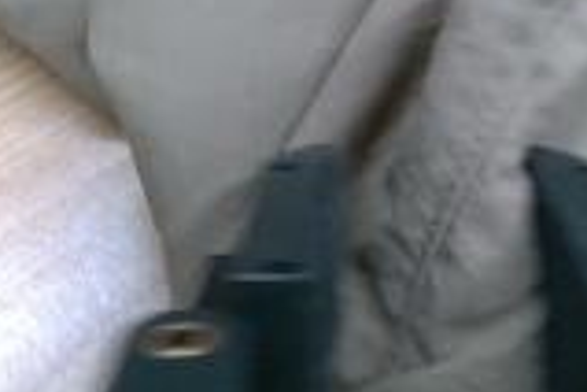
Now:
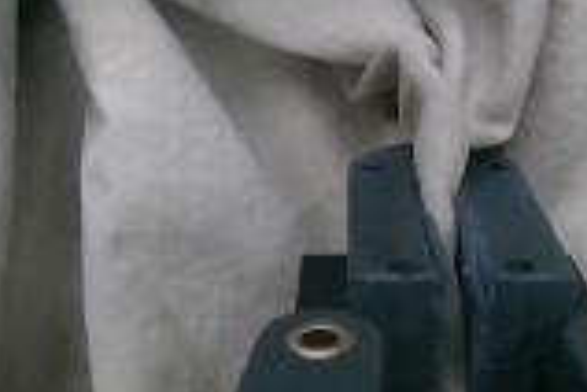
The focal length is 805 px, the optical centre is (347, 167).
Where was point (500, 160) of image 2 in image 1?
moved
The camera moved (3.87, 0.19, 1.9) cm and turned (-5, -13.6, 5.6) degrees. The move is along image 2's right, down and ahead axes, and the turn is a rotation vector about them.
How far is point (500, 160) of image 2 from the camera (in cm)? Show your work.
Same point in image 1: it moved, so can't triangulate
Estimated depth ≈ 10.6 cm
